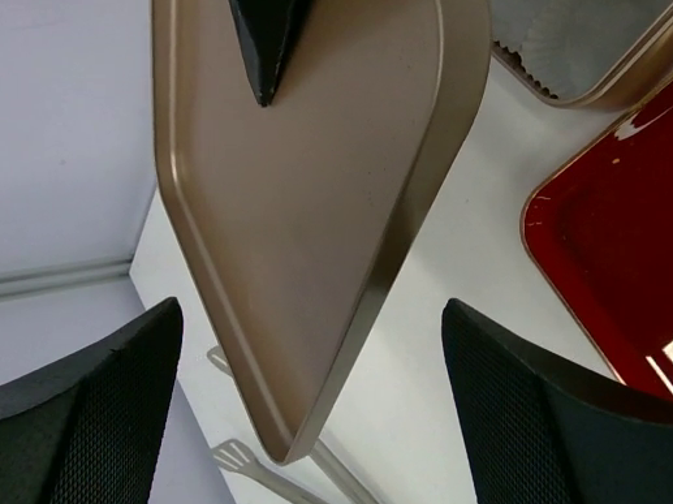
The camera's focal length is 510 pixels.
distance camera the surface at (464,417)
Options: 18.8 centimetres | 42.7 centimetres | 12.4 centimetres | 28.3 centimetres
12.4 centimetres
distance camera the surface at (512,216)
Options: 45.4 centimetres | 31.4 centimetres
31.4 centimetres
distance camera the surface at (350,399)
Options: 44.8 centimetres | 191.3 centimetres | 92.6 centimetres | 21.7 centimetres
44.8 centimetres
distance camera the surface at (126,89)
Options: 145.8 centimetres | 34.9 centimetres | 90.5 centimetres | 56.2 centimetres
56.2 centimetres
distance camera the surface at (591,180)
Options: 40.7 centimetres | 18.6 centimetres | 27.5 centimetres
27.5 centimetres
distance camera the surface at (329,95)
Options: 6.7 centimetres | 3.4 centimetres | 13.4 centimetres
13.4 centimetres
